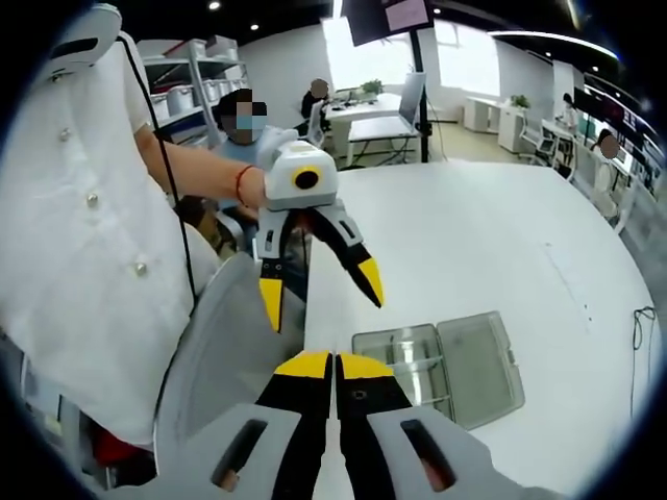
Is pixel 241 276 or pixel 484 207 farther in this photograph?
pixel 484 207

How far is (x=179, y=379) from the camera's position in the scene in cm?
17.1

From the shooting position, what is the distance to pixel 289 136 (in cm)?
20.5

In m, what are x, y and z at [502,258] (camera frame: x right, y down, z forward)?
(0.352, 0.008, 0.364)

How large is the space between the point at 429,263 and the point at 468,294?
0.325ft

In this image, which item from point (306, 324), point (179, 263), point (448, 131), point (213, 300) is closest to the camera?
point (179, 263)

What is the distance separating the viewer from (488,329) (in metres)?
0.255

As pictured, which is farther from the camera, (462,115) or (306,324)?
(462,115)

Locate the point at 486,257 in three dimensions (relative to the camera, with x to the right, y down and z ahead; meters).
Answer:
(0.312, 0.006, 0.377)

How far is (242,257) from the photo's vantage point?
29.6cm

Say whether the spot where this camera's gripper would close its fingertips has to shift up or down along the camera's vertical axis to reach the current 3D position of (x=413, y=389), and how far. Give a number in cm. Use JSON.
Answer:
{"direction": "down", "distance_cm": 12.1}

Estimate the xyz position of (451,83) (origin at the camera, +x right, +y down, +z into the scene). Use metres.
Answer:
(2.487, -3.631, 3.113)

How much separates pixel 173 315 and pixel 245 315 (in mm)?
118

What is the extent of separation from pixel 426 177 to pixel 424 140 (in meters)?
0.340

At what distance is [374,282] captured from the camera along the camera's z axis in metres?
0.211

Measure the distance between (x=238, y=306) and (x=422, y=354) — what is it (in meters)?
0.271

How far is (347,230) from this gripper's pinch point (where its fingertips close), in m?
0.141

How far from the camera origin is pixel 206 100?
1356mm

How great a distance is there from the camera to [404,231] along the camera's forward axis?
0.472 metres

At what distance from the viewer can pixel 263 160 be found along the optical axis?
197 millimetres

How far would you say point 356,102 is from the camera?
226.2 cm

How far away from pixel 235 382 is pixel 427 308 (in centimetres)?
31.3

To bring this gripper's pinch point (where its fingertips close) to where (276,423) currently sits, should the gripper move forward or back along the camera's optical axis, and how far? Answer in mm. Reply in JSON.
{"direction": "back", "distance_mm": 76}

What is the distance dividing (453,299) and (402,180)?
436 millimetres

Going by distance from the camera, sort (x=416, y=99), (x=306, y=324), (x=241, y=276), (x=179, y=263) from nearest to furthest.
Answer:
(x=179, y=263) < (x=241, y=276) < (x=306, y=324) < (x=416, y=99)

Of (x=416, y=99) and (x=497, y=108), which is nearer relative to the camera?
(x=416, y=99)

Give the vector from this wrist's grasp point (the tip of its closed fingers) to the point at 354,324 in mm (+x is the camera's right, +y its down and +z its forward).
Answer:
(28, 49, 213)
